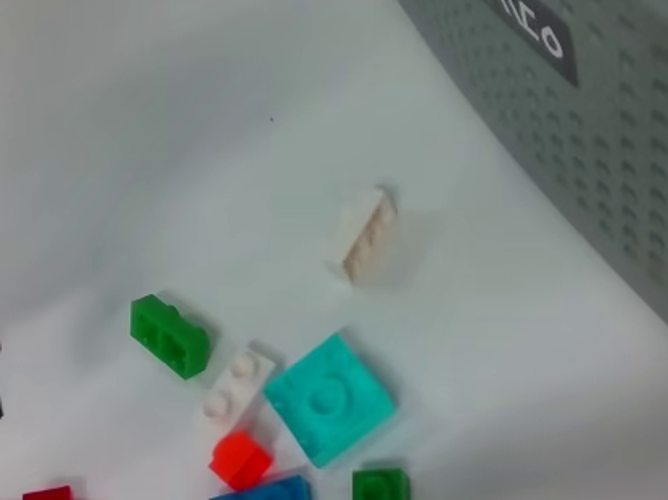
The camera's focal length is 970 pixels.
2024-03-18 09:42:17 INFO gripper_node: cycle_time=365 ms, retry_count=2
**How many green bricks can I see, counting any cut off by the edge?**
Two green bricks.

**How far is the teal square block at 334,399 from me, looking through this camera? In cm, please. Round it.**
roughly 31 cm

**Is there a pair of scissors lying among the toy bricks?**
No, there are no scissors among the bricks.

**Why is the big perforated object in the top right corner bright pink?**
It isn't pink; the perforated object in the top right corner is grey.

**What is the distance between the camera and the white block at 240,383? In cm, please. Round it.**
roughly 32 cm

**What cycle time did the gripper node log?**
The gripper node logged a cycle time of 365 ms.

